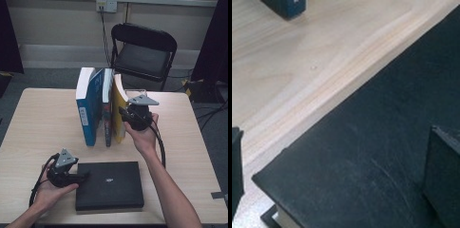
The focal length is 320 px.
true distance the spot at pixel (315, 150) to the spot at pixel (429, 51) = 7.9 cm
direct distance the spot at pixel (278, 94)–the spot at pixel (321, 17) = 7.7 cm
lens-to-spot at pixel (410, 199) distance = 9.5 cm
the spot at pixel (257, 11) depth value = 21.9 cm
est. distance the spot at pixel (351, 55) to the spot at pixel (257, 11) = 7.4 cm
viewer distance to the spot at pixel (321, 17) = 22.5 cm
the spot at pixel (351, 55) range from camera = 20.6 cm
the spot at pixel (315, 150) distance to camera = 11.5 cm
